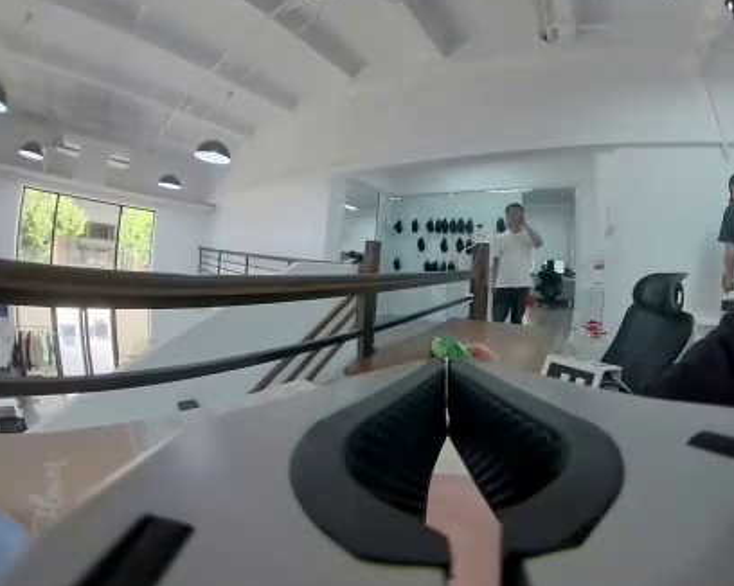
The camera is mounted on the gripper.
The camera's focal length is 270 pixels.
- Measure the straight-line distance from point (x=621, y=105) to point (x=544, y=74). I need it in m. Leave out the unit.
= 0.84
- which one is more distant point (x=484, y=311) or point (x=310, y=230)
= point (x=310, y=230)
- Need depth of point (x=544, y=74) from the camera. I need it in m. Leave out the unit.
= 1.71
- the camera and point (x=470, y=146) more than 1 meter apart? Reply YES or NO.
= YES
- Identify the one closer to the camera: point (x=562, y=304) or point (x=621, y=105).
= point (x=621, y=105)
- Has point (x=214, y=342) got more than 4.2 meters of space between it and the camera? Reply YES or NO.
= NO
